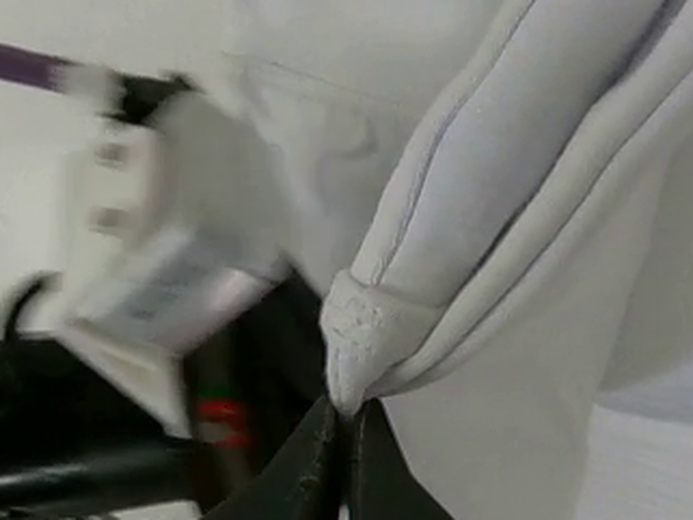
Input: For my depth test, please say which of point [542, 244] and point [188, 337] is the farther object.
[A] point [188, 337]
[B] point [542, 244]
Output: A
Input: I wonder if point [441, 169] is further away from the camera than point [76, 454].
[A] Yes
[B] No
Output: B
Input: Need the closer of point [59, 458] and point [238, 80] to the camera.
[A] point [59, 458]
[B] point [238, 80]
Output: A
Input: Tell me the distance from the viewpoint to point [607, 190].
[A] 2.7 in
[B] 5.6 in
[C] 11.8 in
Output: B
